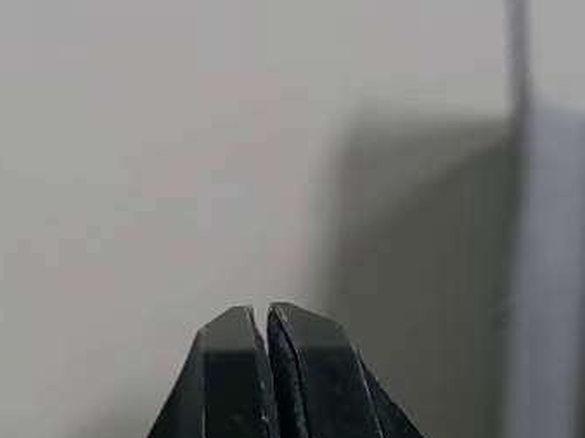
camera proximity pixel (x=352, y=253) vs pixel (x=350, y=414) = pixel (x=350, y=414)
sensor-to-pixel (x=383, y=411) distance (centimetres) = 7.1
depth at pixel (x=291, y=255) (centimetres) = 14.8
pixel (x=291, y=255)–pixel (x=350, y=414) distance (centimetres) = 8.0
